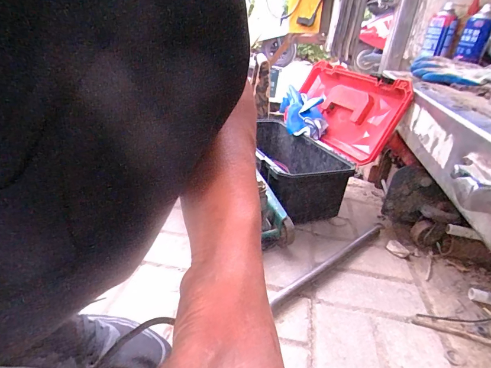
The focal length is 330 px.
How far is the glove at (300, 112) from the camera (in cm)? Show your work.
Opposite edges: (293, 86), (293, 135)
Real size ≈ 13.5 cm
Apparent size = 135 - 86 = 49 px
Distance = focal length · real size / apparent size = 330 · 13.5 / 49 = 90.9 cm
